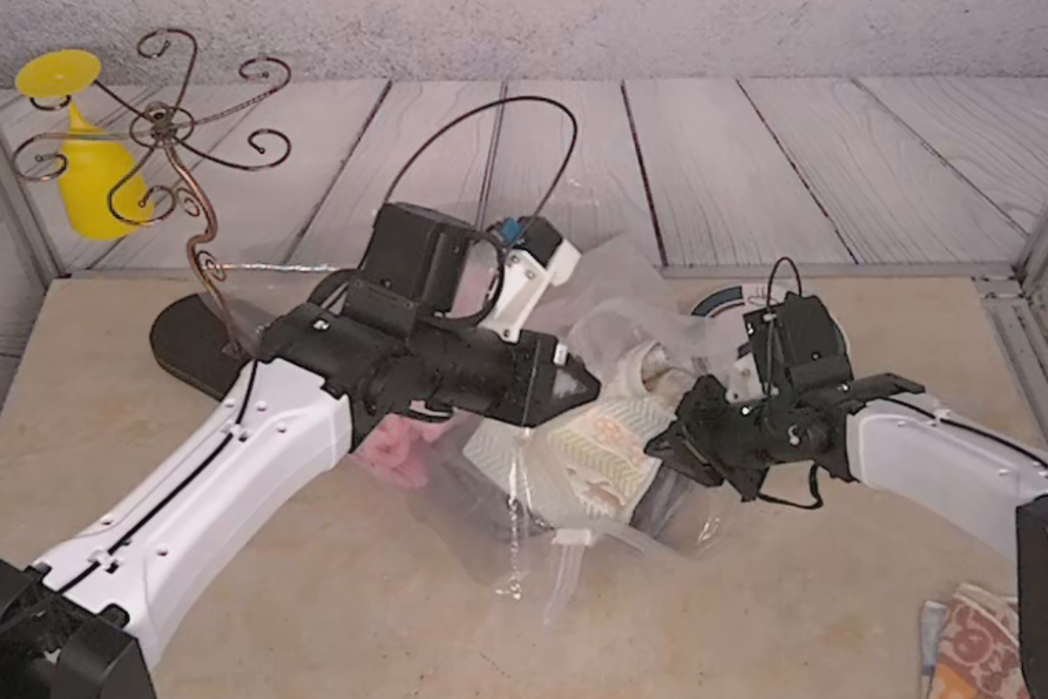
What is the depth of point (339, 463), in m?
0.596
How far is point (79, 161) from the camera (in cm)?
97.7
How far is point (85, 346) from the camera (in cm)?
116.3
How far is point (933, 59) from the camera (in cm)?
106.7
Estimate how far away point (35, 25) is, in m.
1.027
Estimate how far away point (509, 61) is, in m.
1.069
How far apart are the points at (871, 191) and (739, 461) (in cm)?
49.0
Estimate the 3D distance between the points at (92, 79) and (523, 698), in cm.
67.0
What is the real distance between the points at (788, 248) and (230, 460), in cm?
89.3
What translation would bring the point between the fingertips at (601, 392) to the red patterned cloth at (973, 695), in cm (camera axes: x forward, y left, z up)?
8.2, -32.1, -25.7
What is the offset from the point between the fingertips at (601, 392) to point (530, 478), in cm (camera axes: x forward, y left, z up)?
4.0, 5.3, -7.0
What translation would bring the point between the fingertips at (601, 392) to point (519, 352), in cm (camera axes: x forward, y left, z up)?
-7.4, 6.5, 3.1
